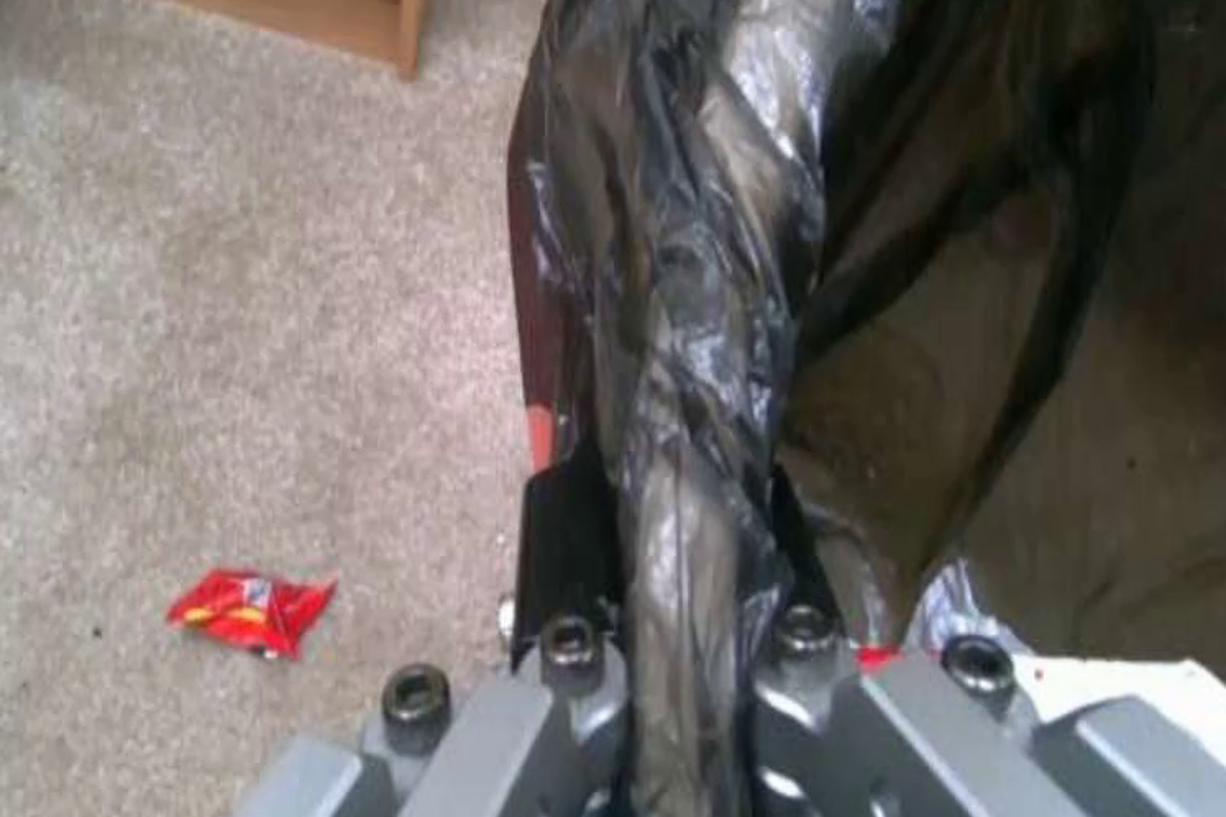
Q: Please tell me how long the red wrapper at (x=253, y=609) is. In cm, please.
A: around 7.6 cm
